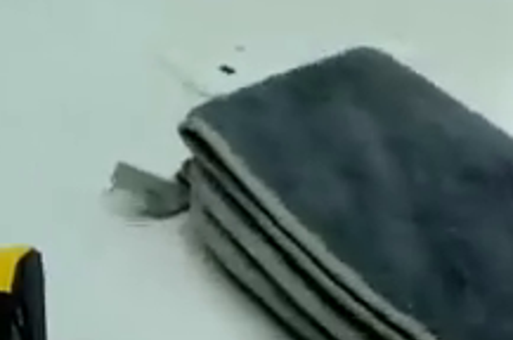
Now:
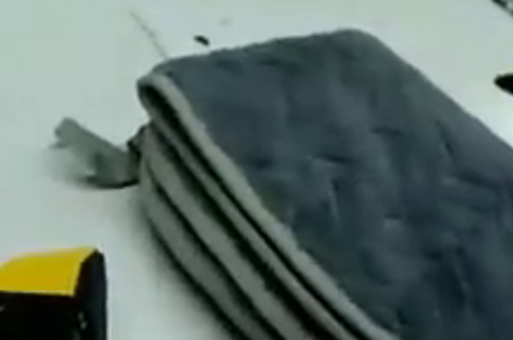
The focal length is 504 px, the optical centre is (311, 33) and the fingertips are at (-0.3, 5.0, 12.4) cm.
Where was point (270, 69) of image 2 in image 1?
[291, 99]
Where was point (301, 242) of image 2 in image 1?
[329, 246]
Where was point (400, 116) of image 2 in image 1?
[407, 127]
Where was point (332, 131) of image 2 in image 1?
[348, 149]
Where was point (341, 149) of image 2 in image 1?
[357, 165]
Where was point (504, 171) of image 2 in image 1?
[505, 162]
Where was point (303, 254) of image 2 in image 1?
[332, 256]
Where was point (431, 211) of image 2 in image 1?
[435, 209]
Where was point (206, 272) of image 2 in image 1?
[256, 279]
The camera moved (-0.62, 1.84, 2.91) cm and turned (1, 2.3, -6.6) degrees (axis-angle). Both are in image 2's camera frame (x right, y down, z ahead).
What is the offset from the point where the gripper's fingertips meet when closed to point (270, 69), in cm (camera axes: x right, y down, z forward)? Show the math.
Same point in image 1: (291, 99)
Lens distortion: small
With the camera's turn undone = (291, 99) rotated by (-1, -2.3, 6.6) degrees = (263, 104)
Disparity in y = 104 - 69 = 35 px
Pixels from centre = 104 - 33 = 71 px
Depth = (focal length * move down - pixels from centre * move ahead) / disparity = (504 * 1.84 - 71 * 2.91) / 35 = (927.36 - 206.61) / 35 = 720.75 / 35 = 20.6 cm
Right of the camera = (x - centre x) * depth / focal length = (270 - 311) * 20.6 / 504 = -1.7 cm
Down from the camera = (y - centre y) * depth / focal length = (69 - 33) * 20.6 / 504 = 1.5 cm
From the fingertips = (right, down, depth) - fingertips = (-1.7, 1.5, 20.6) - (-0.3, 5.0, 12.4) = (-1.4, -3.5, 8.2) cm
Between the fingers? no
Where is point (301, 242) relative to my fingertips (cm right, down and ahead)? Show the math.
Same point in image 1: (329, 246)
Lens distortion: noticeable, but triangulation still works here
With the camera's turn undone = (329, 246) rotated by (-1, -2.3, 6.6) degrees = (284, 256)
Disparity in x = 284 - 301 = -17 px
Pixels from centre = 284 - 311 = -27 px
Depth = (focal length * move right - pixels from centre * move ahead) / disparity = (504 * (-0.62) - (-27) * 2.91) / (-17) = (-312.48 - (-78.57)) / (-17) = -233.91 / (-17) = 13.8 cm
Right of the camera ≈ -0.3 cm
Down from the camera ≈ 6.1 cm
From the fingertips = (right, down, depth) - fingertips = (-0.3, 6.1, 13.8) - (-0.3, 5.0, 12.4) = (0.0, 1.1, 1.4) cm
Between the fingers? maybe
